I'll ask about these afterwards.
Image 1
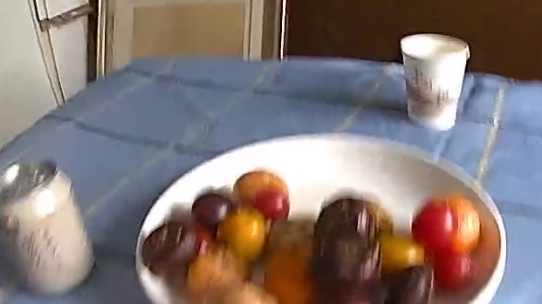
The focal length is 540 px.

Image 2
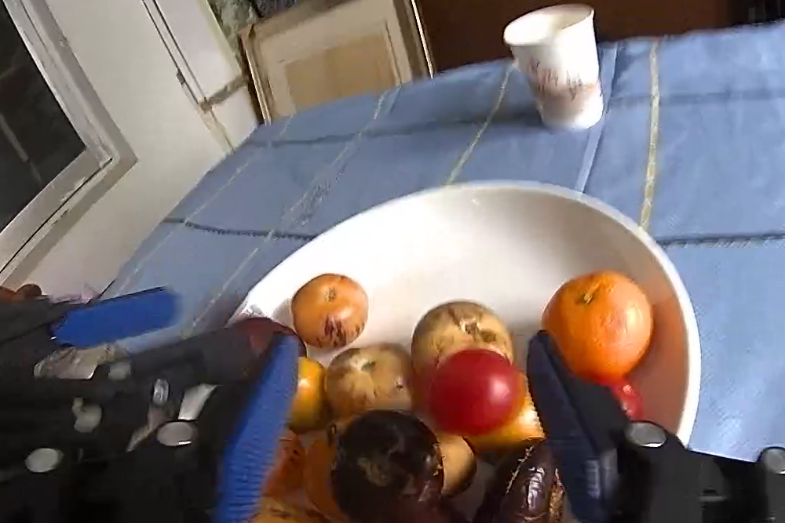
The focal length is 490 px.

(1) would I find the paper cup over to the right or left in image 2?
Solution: Right
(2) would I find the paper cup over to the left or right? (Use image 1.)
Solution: Right
